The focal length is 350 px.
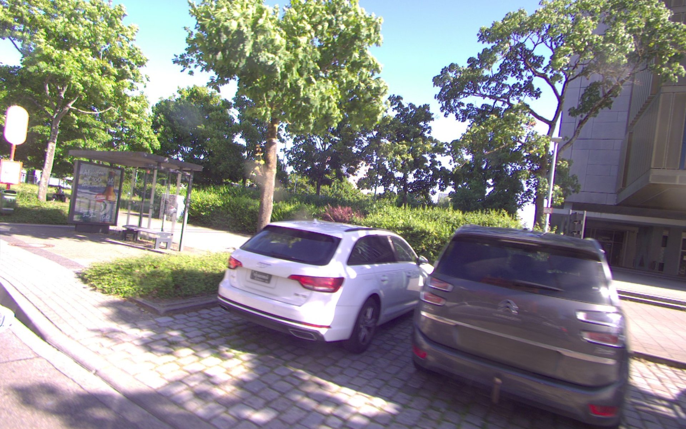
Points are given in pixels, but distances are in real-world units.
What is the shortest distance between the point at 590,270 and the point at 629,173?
2407 cm

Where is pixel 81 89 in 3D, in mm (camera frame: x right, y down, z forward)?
(-8924, -4398, 11979)

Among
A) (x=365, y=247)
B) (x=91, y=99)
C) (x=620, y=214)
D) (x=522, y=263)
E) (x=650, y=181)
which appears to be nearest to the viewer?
(x=522, y=263)

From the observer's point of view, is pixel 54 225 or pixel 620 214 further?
pixel 620 214

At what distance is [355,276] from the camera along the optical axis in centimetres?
391

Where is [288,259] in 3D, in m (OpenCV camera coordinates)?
(-0.60, 0.36, 3.74)

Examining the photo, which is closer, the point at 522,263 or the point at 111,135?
the point at 522,263

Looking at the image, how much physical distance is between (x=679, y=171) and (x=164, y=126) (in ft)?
106

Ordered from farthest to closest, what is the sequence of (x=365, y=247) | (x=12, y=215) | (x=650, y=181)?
1. (x=650, y=181)
2. (x=12, y=215)
3. (x=365, y=247)

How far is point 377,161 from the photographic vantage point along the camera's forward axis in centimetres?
1838

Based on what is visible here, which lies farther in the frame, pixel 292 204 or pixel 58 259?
pixel 292 204

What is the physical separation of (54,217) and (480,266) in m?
14.1

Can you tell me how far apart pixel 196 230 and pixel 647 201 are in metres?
25.8

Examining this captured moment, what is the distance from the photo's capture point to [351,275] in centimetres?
384

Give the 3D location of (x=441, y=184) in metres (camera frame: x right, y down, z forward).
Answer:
(5.74, -2.25, 20.86)

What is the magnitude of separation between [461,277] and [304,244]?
5.55ft

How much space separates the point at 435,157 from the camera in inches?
707

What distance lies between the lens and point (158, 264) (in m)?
5.53

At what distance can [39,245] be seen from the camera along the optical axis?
7894 millimetres

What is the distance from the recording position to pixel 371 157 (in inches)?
813

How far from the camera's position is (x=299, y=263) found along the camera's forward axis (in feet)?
12.4

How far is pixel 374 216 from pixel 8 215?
1281cm

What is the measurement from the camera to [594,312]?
8.53 ft
